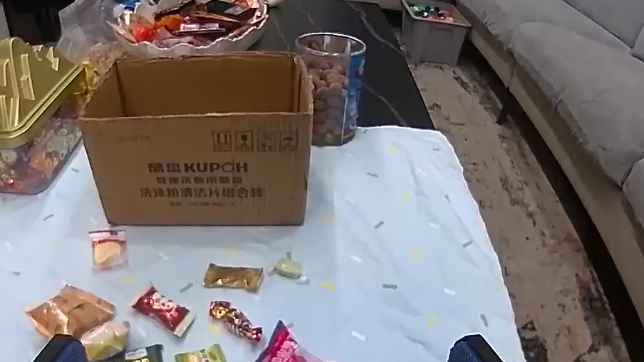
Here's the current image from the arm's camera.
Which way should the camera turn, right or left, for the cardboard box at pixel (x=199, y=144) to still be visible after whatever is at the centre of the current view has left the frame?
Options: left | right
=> left
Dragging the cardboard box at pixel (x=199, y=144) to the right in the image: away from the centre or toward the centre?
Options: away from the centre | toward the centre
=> toward the centre
